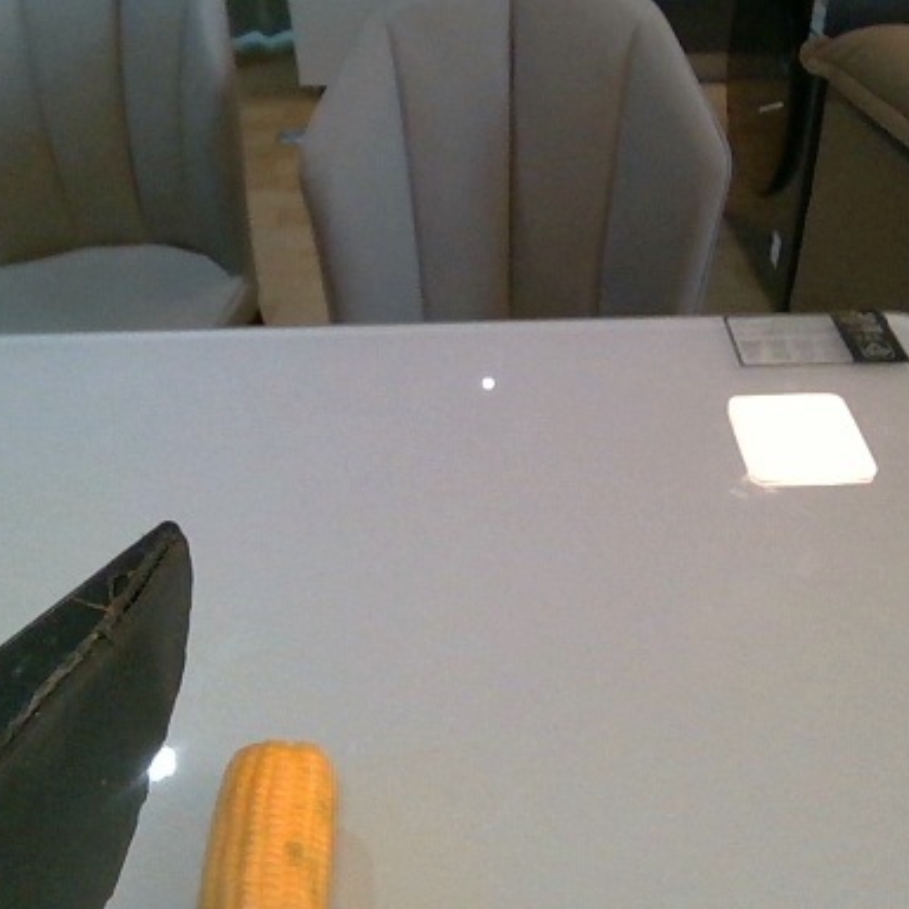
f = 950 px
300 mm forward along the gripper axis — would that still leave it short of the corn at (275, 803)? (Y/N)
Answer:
N
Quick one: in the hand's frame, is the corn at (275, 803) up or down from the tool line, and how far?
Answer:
down 279 mm
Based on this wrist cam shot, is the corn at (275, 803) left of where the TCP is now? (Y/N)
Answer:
Y
